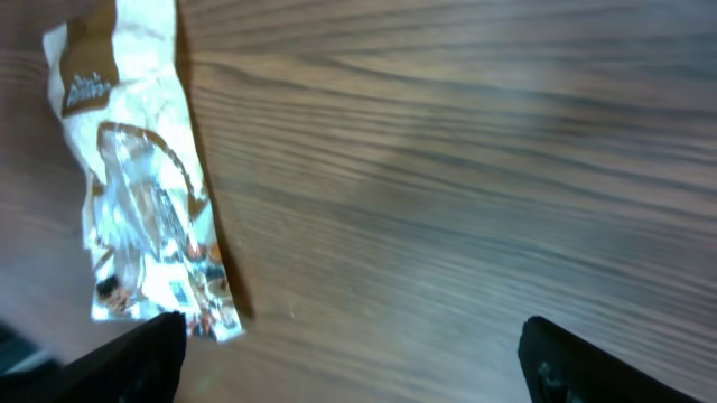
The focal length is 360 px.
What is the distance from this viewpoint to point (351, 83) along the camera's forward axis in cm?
16.6

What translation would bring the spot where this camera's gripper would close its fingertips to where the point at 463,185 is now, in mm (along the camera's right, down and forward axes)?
(47, -41, 62)

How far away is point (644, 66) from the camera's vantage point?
116 millimetres

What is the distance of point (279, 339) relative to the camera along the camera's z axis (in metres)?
0.257

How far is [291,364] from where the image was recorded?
0.854ft

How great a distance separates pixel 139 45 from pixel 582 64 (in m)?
0.215

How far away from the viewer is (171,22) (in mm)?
197

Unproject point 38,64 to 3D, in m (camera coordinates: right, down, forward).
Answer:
(-0.250, -0.107, 0.284)

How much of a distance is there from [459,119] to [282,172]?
0.332ft

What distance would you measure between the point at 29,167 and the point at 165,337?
0.391m

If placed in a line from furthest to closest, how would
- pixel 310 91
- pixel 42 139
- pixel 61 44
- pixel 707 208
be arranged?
pixel 42 139, pixel 61 44, pixel 310 91, pixel 707 208

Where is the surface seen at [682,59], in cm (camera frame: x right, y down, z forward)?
(10.1, -4.3, 11.1)

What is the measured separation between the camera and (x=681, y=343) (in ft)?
0.451

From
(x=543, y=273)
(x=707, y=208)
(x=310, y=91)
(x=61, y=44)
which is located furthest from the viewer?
(x=61, y=44)

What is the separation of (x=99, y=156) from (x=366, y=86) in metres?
0.194

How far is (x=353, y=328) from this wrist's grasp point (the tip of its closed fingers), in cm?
13.1

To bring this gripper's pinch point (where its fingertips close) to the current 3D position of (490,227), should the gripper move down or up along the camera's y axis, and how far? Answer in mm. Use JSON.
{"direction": "up", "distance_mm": 23}

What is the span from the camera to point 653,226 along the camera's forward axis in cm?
12.9

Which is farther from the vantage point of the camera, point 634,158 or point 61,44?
point 61,44

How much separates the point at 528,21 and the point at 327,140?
0.099 metres

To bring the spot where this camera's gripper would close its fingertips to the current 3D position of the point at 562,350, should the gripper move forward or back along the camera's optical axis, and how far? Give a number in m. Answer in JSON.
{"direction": "back", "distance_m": 0.019}

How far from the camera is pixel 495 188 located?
151 millimetres

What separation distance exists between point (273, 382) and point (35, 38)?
320 mm

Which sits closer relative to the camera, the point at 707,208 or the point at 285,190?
the point at 707,208

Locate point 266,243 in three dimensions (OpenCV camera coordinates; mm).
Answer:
(-56, 27, 229)

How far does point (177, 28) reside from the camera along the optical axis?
20.3 cm
